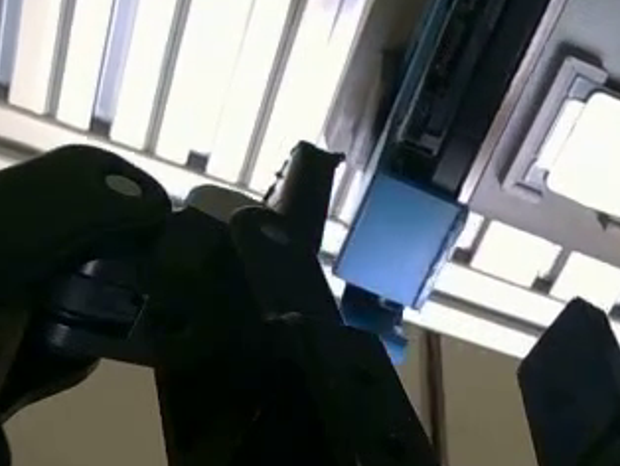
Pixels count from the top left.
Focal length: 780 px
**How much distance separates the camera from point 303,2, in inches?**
11.9 in from the camera.

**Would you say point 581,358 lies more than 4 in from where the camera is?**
Yes.

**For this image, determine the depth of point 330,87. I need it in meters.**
Close to 0.314 m.

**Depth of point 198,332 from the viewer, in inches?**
3.9 in.

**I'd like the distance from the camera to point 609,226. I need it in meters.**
0.303 m.

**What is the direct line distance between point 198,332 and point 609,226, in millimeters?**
My estimate is 245 mm.

